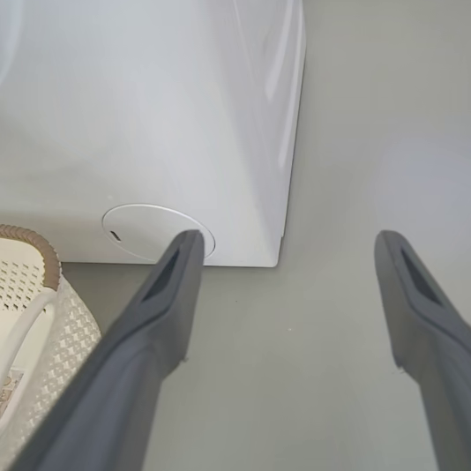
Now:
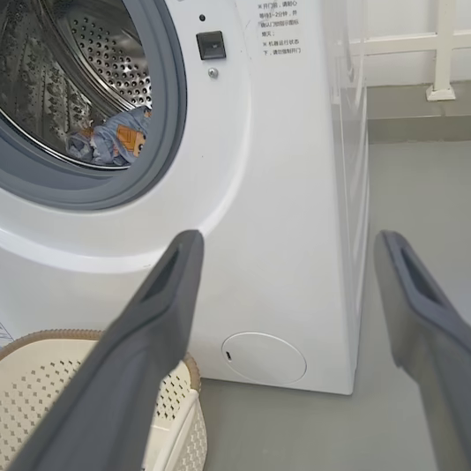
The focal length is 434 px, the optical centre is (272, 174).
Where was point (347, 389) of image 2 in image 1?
[271, 260]
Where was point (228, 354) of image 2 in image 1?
[113, 233]
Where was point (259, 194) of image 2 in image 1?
out of view
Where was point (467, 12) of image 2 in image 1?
out of view
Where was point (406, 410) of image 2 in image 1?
[343, 274]
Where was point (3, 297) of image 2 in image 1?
out of view
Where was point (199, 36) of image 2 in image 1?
out of view
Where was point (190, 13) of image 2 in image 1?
out of view
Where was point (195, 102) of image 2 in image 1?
out of view
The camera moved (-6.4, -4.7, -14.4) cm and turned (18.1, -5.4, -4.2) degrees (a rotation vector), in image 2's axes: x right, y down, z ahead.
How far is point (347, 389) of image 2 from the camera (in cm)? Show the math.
In image 1: (271, 260)
Lens distortion: small
Corrected for the turn = (271, 260) rotated by (-18.1, 5.4, 4.2) degrees = (302, 420)
Parallax in x = 302 - 347 = -45 px
Pixels from centre = 302 - 272 = 30 px
Depth = (focal length * move right - pixels from centre * move ahead) / parallax = (434 * (-6.4) - 30 * (-14.4)) / (-45) = (-2777.6 - (-432)) / (-45) = -2345.6 / (-45) = 52.1 cm
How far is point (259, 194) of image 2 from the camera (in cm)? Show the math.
In image 1: out of view, so can't triangulate
Depth ~ 38.8 cm
